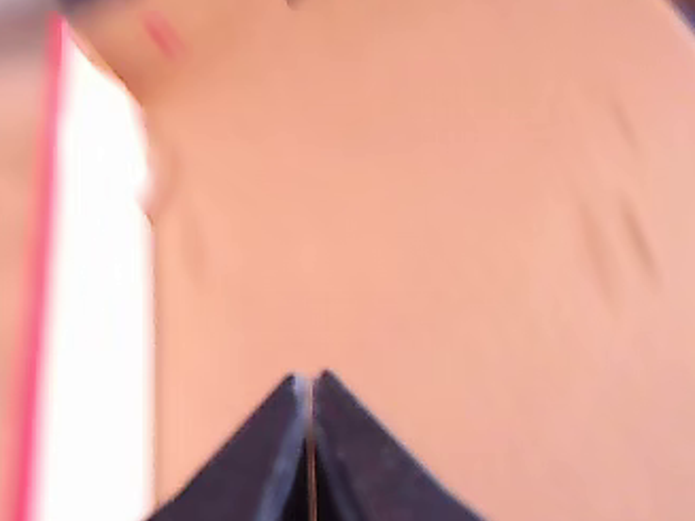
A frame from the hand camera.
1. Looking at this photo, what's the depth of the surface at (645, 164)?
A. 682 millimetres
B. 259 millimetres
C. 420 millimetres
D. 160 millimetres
B. 259 millimetres
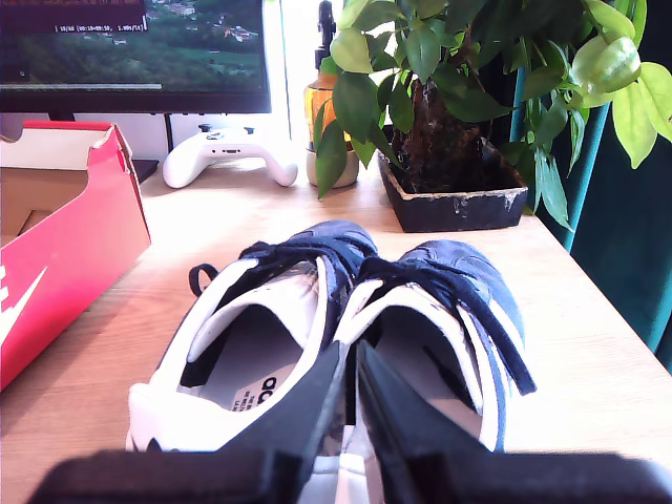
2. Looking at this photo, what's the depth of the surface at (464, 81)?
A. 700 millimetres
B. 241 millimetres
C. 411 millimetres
C. 411 millimetres
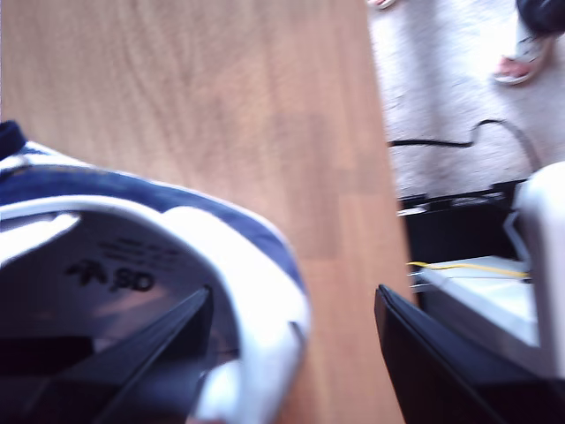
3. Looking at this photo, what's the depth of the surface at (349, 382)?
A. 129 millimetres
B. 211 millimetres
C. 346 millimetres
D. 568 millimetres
B. 211 millimetres
